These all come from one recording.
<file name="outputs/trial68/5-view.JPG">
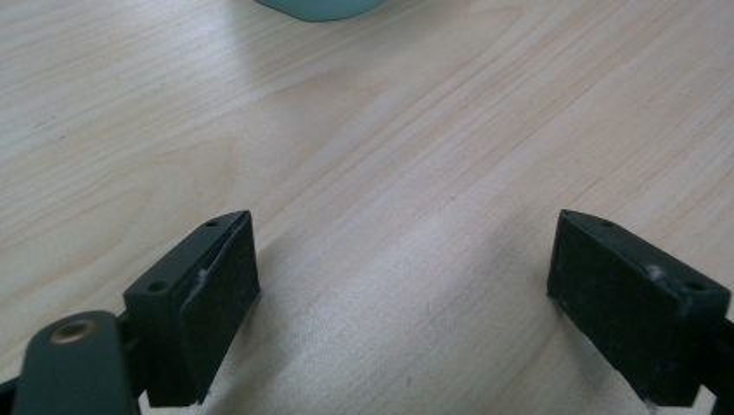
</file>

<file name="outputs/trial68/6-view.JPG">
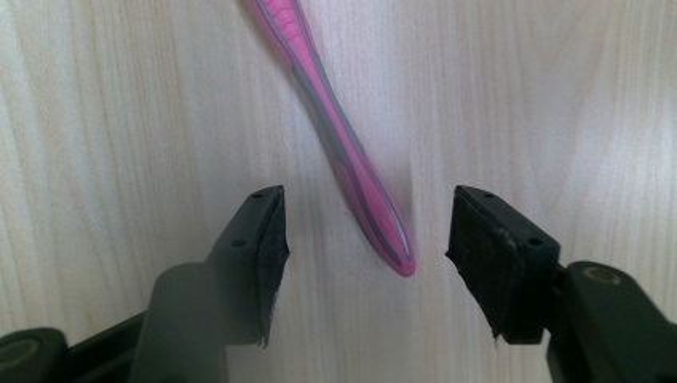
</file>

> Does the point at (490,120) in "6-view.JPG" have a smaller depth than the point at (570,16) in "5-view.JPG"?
Yes
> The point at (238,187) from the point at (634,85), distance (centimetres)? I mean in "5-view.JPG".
~14.9 cm
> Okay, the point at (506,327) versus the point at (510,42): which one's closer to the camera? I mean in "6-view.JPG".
The point at (506,327)
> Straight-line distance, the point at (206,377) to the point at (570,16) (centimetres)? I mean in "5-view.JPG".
~18.7 cm
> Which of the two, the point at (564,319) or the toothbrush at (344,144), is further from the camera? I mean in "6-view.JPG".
The toothbrush at (344,144)
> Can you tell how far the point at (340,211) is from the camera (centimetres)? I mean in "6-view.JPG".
~12.3 cm
